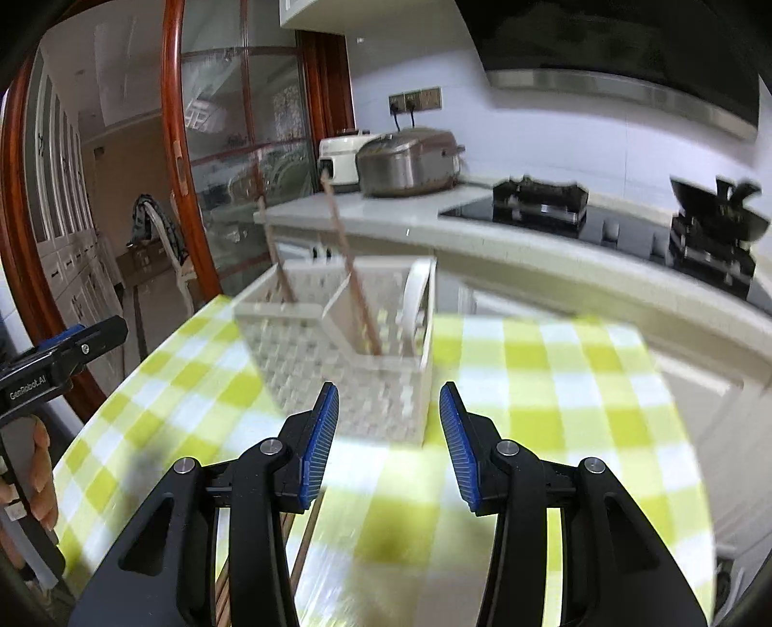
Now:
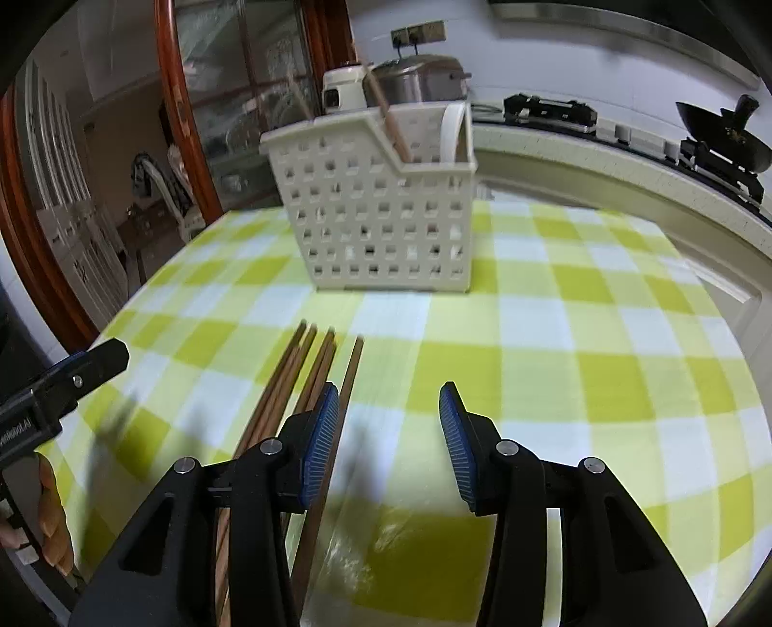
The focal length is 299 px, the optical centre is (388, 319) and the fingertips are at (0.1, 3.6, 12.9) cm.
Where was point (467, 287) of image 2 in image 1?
[421, 440]
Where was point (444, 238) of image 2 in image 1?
[395, 397]
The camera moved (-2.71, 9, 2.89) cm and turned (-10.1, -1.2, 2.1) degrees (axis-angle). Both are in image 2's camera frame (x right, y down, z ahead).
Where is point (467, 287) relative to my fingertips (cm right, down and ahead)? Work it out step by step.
In image 1: (421, 440)
Lens distortion: too large to triangulate
Depth by eye ≈ 23.7 cm
Right of the camera ≈ 6.5 cm
Down from the camera ≈ -2.6 cm
Offset = (right, down, depth) − fingertips = (6.5, -2.6, 23.7) − (0.1, 3.6, 12.9) = (6.4, -6.2, 10.8) cm
Between the fingers? no
